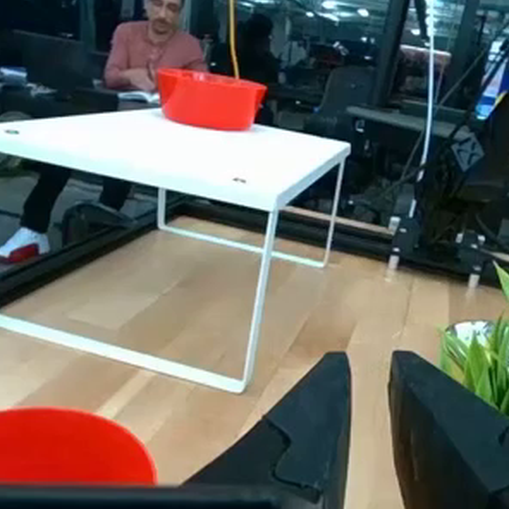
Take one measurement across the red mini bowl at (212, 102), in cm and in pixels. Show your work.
Physical size ≈ 10.9 cm
Edge pixels: (161, 92), (257, 110)
Size in pixels = √((257 - 161)² + (110 - 92)²) = 98 px
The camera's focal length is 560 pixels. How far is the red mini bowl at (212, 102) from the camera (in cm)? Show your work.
Depth = focal length · physical size / size in pixels = 560 · 10.9 / 98 = 62.3 cm
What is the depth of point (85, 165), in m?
0.39
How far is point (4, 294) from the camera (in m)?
0.48
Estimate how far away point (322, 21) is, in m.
3.10
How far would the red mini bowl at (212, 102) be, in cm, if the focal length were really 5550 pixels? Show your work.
Depth = focal length · physical size / size in pixels = 5550 · 10.9 / 98 = 617.3 cm
